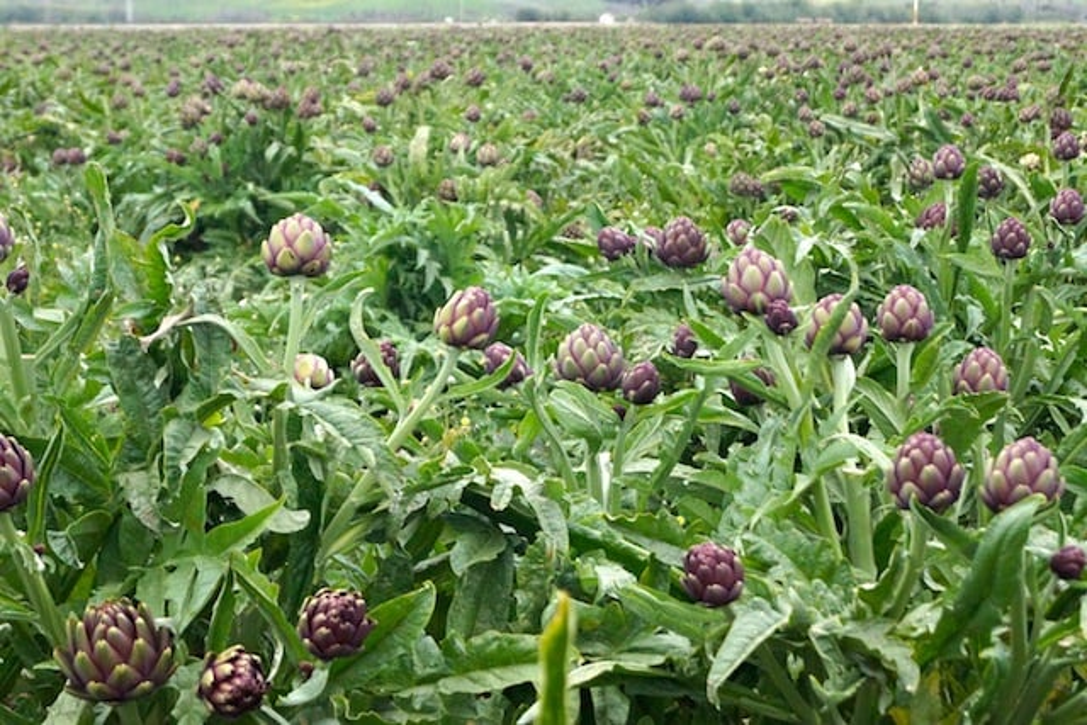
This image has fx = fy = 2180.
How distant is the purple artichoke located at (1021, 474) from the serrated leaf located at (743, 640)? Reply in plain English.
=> Somewhere around 0.31 m.
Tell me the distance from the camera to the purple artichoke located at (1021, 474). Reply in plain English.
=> Roughly 2.08 m from the viewpoint.
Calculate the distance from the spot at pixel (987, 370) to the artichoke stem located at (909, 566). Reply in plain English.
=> Around 0.48 m.
